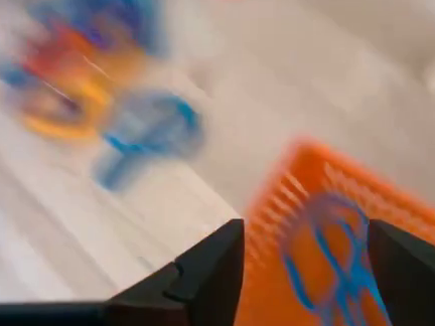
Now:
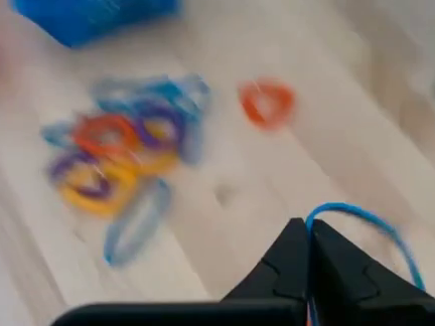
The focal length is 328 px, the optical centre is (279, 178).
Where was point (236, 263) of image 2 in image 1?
[238, 152]
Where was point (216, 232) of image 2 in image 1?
[208, 125]
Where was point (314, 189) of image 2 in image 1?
[313, 41]
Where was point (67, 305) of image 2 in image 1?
[76, 240]
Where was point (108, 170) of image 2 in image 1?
[70, 91]
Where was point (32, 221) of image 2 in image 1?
[18, 167]
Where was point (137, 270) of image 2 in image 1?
[134, 188]
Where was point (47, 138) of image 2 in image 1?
[5, 78]
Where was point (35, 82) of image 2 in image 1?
out of view
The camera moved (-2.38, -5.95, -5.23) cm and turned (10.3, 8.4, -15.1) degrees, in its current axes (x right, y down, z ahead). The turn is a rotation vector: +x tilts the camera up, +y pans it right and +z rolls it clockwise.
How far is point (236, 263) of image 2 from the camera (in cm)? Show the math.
In image 1: (238, 152)
Lens distortion: small
With the camera's turn undone = (238, 152) rotated by (-10.3, -8.4, 15.1) degrees = (189, 194)
Disparity in y = 194 - 263 = -69 px
Pixels from centre = 194 - 178 = 16 px
Depth = (focal length × move down - pixels from centre × move ahead) / disparity = (328 × (-5.95) - 16 × (-5.23)) / (-69) = (-1951.6 - (-83.68)) / (-69) = -1867.92 / (-69) = 27.1 cm
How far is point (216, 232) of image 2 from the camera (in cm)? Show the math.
In image 1: (208, 125)
Lens distortion: small
With the camera's turn undone = (208, 125) rotated by (-10.3, -8.4, 15.1) degrees = (167, 160)
Disparity in y = 160 - 232 = -72 px
Pixels from centre = 160 - 178 = -18 px
Depth = (focal length × move down - pixels from centre × move ahead) / disparity = (328 × (-5.95) - (-18) × (-5.23)) / (-72) = (-1951.6 - 94.14) / (-72) = -2045.74 / (-72) = 28.4 cm
